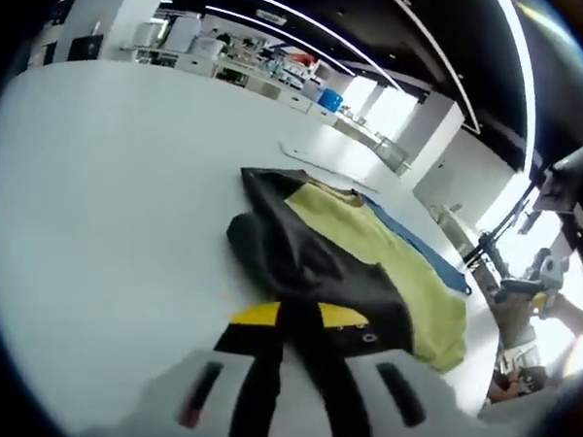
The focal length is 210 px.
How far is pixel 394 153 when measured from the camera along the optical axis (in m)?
2.614

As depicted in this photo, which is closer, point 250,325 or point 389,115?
point 250,325

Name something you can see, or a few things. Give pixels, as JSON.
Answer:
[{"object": "long blue template", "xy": [421, 252]}, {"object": "white table", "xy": [104, 206]}]

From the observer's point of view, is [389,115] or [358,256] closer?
[358,256]

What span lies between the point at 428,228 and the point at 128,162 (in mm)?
721

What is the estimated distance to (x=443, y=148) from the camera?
3.513 metres

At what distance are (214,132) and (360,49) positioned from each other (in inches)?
220.79

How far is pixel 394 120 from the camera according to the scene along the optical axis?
14.680 ft

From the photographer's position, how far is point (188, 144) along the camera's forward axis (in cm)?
24.2

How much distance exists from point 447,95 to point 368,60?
2238mm

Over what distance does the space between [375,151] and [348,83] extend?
14.541ft

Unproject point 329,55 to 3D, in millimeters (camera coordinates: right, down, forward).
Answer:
(1186, -5236, 4950)

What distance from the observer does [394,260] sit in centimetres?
26.9

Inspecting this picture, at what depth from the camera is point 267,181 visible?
239 millimetres

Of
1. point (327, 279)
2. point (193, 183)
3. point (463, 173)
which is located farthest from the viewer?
point (463, 173)

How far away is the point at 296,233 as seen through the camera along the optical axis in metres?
0.182

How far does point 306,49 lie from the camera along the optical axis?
4693 mm

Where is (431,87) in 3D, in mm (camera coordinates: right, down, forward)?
(3165, -2995, 3103)
